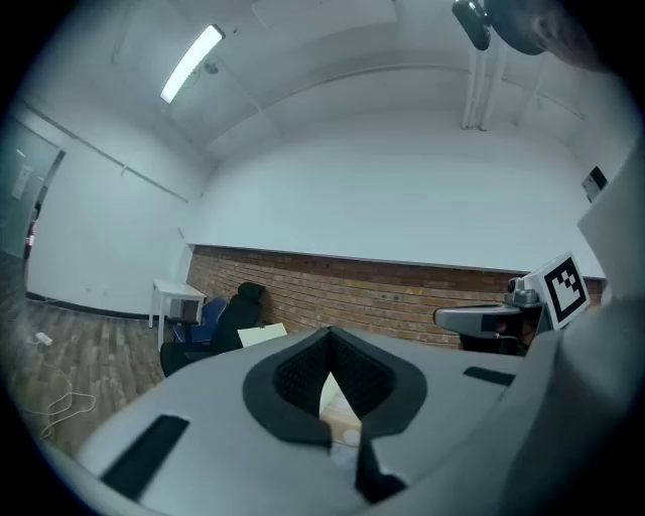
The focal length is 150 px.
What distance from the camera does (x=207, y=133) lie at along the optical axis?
177.1 centimetres

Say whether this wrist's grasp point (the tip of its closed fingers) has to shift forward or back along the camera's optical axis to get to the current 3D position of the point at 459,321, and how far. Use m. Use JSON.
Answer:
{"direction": "forward", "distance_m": 0.019}

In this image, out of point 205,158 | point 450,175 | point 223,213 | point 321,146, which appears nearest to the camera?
point 450,175

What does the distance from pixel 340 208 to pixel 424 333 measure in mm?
1072

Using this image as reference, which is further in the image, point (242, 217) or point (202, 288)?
point (202, 288)

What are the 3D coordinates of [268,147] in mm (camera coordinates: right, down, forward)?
(-794, -1551, 1858)

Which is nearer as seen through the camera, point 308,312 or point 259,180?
point 308,312

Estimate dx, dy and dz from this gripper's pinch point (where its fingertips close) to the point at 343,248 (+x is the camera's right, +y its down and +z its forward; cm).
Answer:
(12.6, -10.0, 93.6)

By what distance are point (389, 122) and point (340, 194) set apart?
3.420 ft

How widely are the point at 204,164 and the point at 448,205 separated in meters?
3.71

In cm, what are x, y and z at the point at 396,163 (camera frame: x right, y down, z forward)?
(59.4, -74.8, 106.7)

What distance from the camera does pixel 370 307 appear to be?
100.5 centimetres

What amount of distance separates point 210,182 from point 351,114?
106.45 inches

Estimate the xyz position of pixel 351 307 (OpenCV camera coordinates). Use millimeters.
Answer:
(197, 381, 1052)

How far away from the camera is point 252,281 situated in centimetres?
146.6

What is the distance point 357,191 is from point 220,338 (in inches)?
65.96

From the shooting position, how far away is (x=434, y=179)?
0.92 m

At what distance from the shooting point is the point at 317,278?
1213mm

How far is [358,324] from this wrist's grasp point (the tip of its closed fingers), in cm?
101.9

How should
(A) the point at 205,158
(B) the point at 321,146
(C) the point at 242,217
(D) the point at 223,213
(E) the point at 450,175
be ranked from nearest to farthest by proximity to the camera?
(E) the point at 450,175
(B) the point at 321,146
(C) the point at 242,217
(D) the point at 223,213
(A) the point at 205,158

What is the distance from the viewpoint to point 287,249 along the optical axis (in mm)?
1221

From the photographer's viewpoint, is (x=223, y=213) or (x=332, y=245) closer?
(x=332, y=245)

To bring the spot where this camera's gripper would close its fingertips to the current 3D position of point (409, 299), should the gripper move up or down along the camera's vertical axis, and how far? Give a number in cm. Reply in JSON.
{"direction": "down", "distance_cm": 24.8}

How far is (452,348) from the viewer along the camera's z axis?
722 mm

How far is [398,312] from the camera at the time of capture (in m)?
0.93

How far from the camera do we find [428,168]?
955 millimetres
